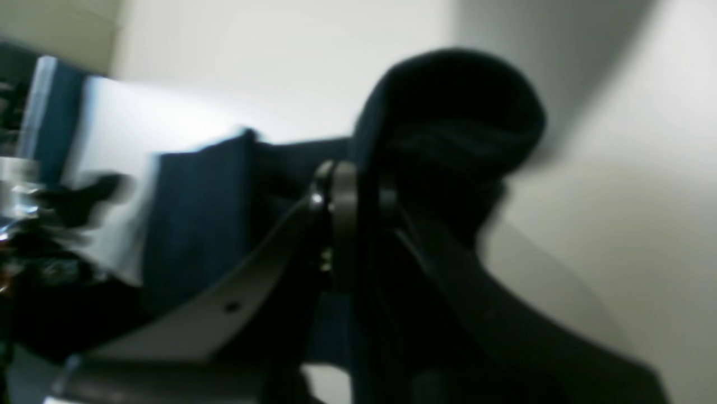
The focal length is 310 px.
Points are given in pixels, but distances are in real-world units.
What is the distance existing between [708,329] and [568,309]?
0.162 ft

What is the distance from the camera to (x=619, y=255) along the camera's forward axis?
0.144m

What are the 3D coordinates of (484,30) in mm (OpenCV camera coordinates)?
(79, -109, 193)

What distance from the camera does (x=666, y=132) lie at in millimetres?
140

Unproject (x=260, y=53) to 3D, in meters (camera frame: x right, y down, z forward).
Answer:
(-0.104, -0.157, 0.321)

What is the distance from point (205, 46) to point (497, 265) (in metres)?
0.418

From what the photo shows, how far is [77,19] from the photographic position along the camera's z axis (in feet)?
1.853

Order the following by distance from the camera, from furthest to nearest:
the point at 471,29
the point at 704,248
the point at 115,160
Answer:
the point at 115,160 > the point at 471,29 > the point at 704,248

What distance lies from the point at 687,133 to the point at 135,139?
0.615 meters

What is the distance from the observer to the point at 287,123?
0.934ft

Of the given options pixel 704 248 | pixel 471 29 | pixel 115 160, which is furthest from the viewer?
pixel 115 160

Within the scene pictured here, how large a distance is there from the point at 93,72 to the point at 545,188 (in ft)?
2.635

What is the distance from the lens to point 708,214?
129 millimetres

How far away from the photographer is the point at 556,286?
15.6cm

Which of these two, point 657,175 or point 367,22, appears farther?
point 367,22

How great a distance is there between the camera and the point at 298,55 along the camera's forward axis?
0.945ft

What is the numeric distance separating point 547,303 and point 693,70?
12.7 cm

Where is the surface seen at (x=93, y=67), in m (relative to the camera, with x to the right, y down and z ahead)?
(-0.519, -0.265, 0.594)

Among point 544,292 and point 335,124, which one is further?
point 335,124

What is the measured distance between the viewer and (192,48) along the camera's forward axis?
0.409 m

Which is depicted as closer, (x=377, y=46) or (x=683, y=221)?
(x=683, y=221)

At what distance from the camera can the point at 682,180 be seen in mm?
135
